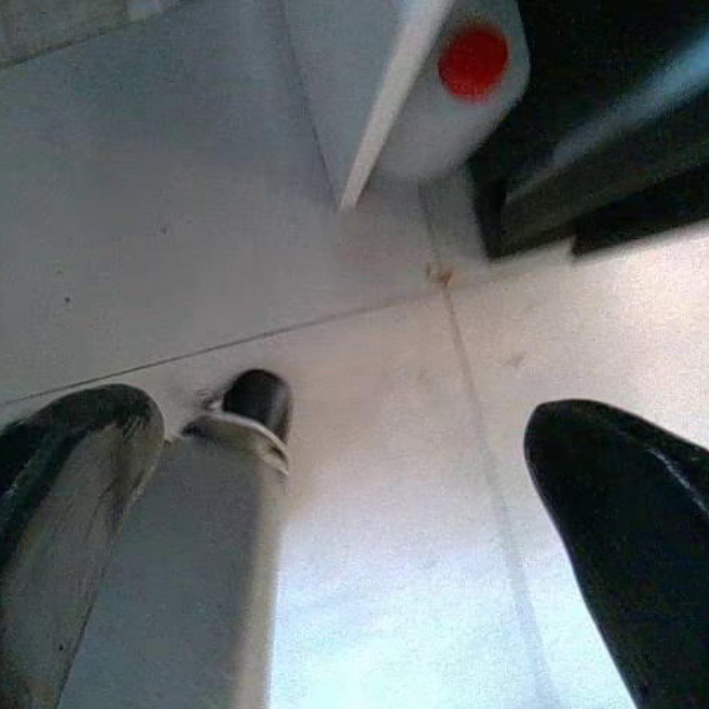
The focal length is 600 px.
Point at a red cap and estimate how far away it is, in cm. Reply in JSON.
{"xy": [464, 73], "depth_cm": 41.2}
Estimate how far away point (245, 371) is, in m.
0.647
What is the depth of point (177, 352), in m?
0.649
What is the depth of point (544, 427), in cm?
10.0
